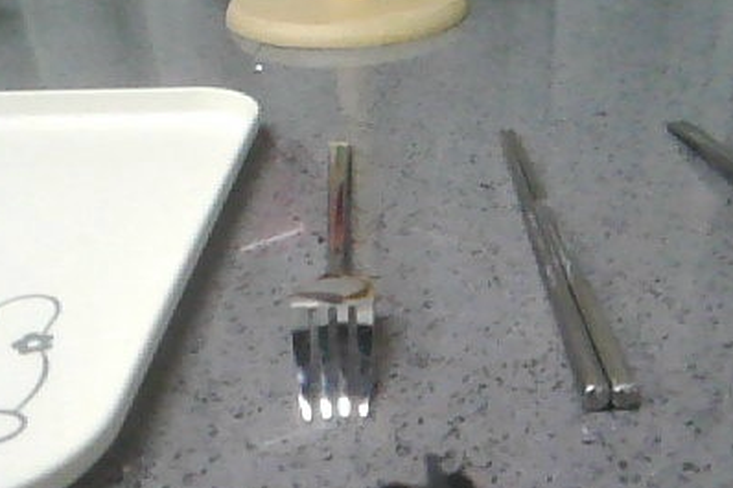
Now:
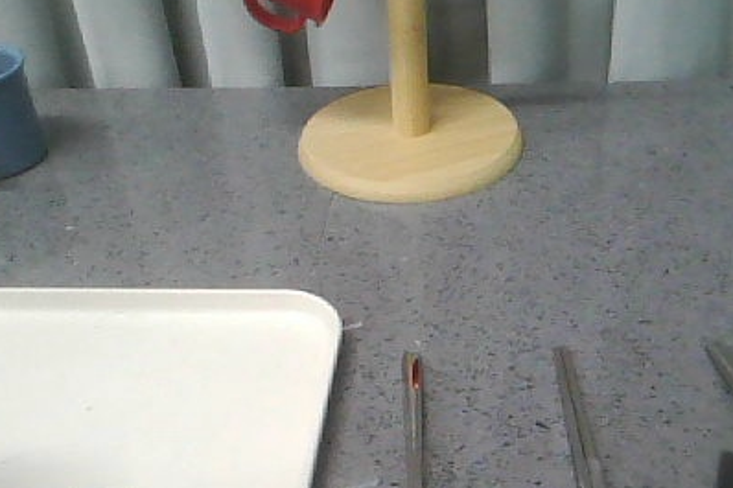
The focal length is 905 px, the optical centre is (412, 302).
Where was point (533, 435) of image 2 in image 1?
[476, 193]
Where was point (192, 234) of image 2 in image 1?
[103, 73]
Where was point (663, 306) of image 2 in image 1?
[620, 103]
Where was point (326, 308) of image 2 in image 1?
[241, 98]
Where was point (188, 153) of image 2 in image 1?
[107, 24]
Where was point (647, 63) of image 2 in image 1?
out of view
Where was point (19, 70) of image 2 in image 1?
out of view
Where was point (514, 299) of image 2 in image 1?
[457, 104]
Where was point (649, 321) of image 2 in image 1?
[604, 113]
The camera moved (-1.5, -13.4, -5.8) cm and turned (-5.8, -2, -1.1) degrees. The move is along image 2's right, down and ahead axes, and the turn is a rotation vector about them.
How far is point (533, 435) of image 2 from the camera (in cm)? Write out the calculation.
In image 1: (476, 193)
Lens distortion: small
With the camera's turn undone = (476, 193) rotated by (5.8, 2, 1.1) degrees = (512, 100)
Parallax in y = 100 - 435 = -335 px
Pixels from centre = 100 - 302 = -202 px
Depth = (focal length * move down - pixels from centre * move ahead) / parallax = (905 * (-13.4) - (-202) * (-5.8)) / (-335) = (-12127 - 1171.6) / (-335) = -13298.6 / (-335) = 39.7 cm
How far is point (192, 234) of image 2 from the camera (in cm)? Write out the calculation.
In image 1: (103, 73)
Lens distortion: small
With the camera's turn undone = (103, 73) rotated by (5.8, 2, 1.1) degrees = (134, -30)
Parallax in y = -30 - 234 = -264 px
Pixels from centre = -30 - 302 = -332 px
Depth = (focal length * move down - pixels from centre * move ahead) / parallax = (905 * (-13.4) - (-332) * (-5.8)) / (-264) = (-12127 - 1925.6) / (-264) = -14052.6 / (-264) = 53.2 cm
